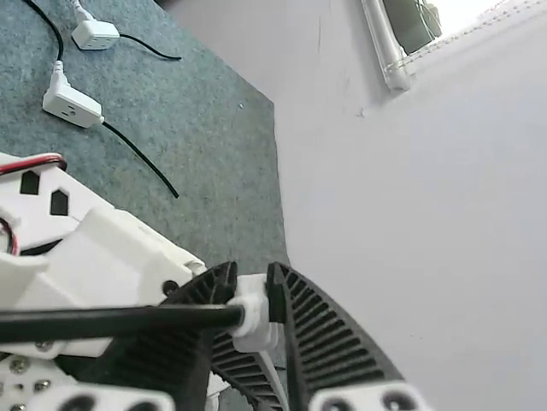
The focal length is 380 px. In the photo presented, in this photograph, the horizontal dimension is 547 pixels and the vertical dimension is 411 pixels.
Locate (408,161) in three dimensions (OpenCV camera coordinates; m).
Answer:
(0.188, -0.067, 0.576)

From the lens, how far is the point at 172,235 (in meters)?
0.46

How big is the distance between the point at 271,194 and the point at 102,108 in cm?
30.4

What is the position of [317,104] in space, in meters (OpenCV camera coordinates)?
(0.067, -0.191, 0.722)

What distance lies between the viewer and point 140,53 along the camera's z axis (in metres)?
0.53

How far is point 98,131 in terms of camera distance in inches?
17.00

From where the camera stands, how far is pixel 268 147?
719 mm

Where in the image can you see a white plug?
[253, 315]

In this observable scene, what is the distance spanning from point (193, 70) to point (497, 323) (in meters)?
0.55

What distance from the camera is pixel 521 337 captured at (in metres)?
0.43

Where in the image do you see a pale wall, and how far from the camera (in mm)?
(411, 171), 568 mm

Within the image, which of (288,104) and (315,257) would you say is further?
(288,104)

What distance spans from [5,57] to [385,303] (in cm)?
52.1

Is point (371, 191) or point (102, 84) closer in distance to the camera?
point (102, 84)

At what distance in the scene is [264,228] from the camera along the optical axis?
61.7cm

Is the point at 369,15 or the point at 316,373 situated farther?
the point at 369,15

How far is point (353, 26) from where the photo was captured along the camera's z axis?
720mm

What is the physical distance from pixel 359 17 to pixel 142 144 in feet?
1.58

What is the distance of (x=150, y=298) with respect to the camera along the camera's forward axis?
0.13m
